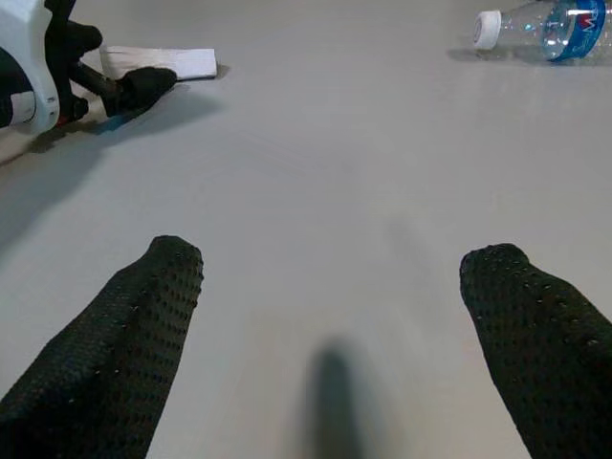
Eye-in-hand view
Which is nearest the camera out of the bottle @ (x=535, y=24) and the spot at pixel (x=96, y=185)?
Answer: the spot at pixel (x=96, y=185)
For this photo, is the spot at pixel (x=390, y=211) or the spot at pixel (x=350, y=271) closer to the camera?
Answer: the spot at pixel (x=350, y=271)
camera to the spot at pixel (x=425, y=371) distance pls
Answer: approximately 14.9 centimetres
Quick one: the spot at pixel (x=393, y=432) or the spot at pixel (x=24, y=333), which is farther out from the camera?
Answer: the spot at pixel (x=24, y=333)
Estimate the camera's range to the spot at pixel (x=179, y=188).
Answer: approximately 24.2 centimetres
